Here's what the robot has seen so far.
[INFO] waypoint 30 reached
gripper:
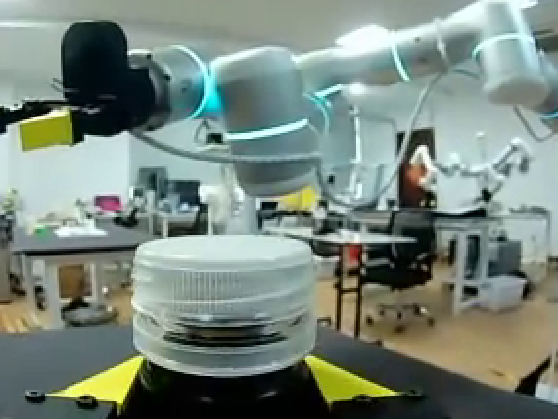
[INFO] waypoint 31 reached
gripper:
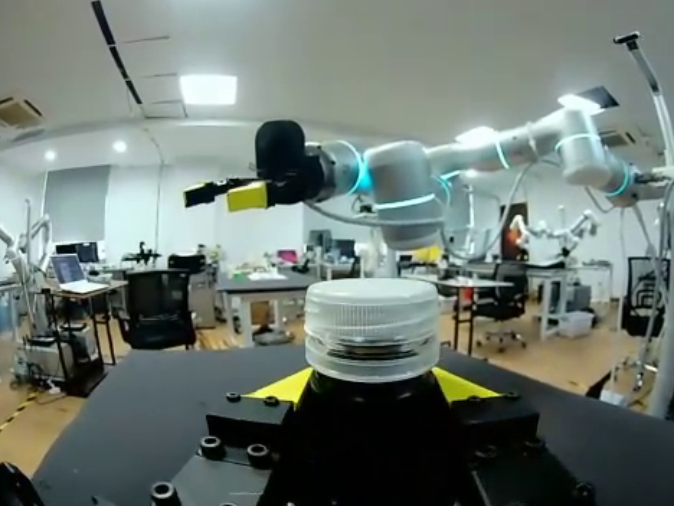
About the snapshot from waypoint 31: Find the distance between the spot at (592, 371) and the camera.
1.91 m
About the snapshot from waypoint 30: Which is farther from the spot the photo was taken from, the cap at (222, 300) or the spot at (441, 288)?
the spot at (441, 288)
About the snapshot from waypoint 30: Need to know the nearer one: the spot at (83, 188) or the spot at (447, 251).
the spot at (83, 188)
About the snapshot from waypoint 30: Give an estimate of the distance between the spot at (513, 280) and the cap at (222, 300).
4.40 m
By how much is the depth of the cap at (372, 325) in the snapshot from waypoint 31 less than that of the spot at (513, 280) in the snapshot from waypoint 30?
3.61 m
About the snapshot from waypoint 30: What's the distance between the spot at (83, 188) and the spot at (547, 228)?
5.37 m
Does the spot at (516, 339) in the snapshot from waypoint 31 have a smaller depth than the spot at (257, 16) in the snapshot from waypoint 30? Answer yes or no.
no
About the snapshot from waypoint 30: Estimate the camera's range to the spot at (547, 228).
4.62 m
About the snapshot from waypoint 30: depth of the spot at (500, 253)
4.15 m
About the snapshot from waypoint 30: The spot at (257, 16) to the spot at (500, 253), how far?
3.51 m
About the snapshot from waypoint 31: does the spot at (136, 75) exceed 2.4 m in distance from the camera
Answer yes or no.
no
